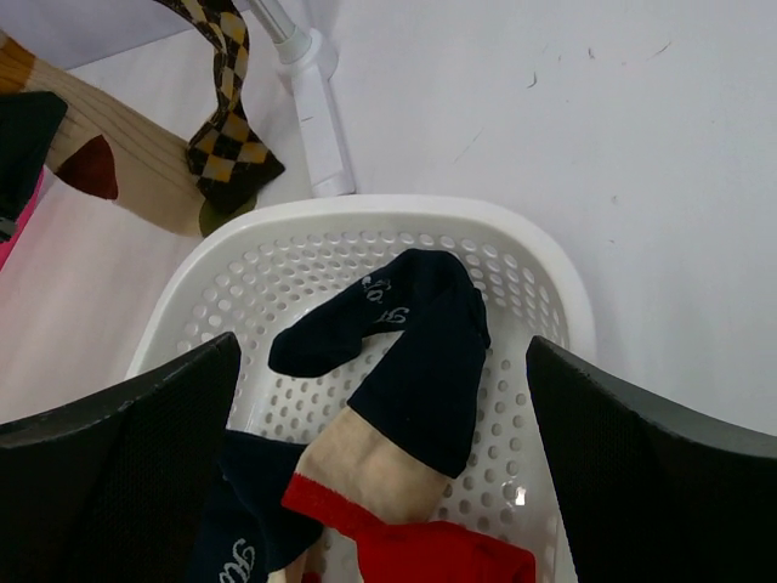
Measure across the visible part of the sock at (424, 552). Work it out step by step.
Real span ≈ 7.6 cm
Edges: (358, 552), (528, 552)
Span in the image = 528 − 358 = 170 px
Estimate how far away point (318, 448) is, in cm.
22.8
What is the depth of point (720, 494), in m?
0.063
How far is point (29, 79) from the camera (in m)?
0.276
